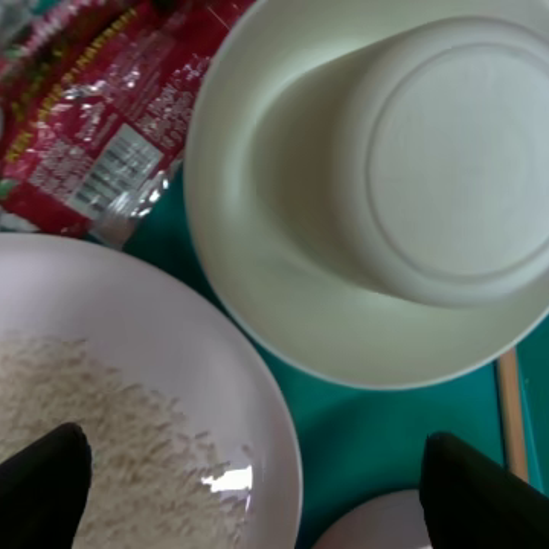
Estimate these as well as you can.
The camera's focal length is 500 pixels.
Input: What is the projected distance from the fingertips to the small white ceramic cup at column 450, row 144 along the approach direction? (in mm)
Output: The approach-axis offset between the TCP and the small white ceramic cup at column 450, row 144 is 25 mm.
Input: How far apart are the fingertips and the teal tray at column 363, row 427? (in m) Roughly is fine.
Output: The distance separating the teal tray at column 363, row 427 from the fingertips is 0.12 m.
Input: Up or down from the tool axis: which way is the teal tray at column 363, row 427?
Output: To aim directly at the teal tray at column 363, row 427, the end effector must shift, in its own frame, down.
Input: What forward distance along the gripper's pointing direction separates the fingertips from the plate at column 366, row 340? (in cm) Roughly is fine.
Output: The remaining forward travel before the fingers are even with the plate at column 366, row 340 is 6 cm.
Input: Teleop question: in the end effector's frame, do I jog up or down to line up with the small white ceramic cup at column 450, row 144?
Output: For pointing at the small white ceramic cup at column 450, row 144, the required vertical shift in the end effector's frame is up.
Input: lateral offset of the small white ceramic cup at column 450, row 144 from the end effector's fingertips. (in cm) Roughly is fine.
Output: In the left-right direction, the small white ceramic cup at column 450, row 144 is displaced from the claw by 4 cm to the right.
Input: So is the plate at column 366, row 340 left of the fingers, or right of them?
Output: The side of the gripper that the plate at column 366, row 340 is on is the right.
